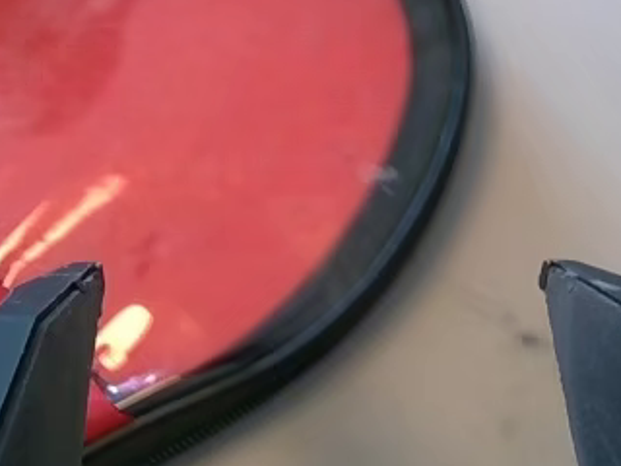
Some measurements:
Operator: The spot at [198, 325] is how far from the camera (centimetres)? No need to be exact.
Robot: Approximately 19 centimetres.
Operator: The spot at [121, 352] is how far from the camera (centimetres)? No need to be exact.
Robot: Approximately 19 centimetres.
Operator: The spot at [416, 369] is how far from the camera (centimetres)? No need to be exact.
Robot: Approximately 19 centimetres.
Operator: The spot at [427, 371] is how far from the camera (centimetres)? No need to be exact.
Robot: Approximately 19 centimetres.
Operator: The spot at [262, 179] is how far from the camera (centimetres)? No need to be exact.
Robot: Approximately 20 centimetres.
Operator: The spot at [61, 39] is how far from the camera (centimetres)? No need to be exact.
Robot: Approximately 23 centimetres.
